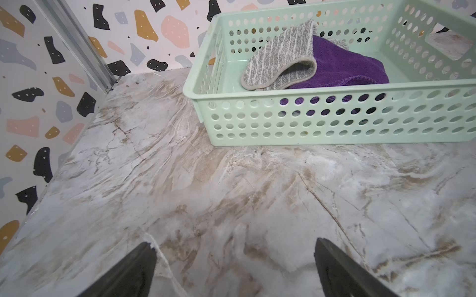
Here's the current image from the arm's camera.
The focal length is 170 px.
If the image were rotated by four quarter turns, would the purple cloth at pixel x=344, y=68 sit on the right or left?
Right.
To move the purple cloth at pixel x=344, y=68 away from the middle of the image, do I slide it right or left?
Right.
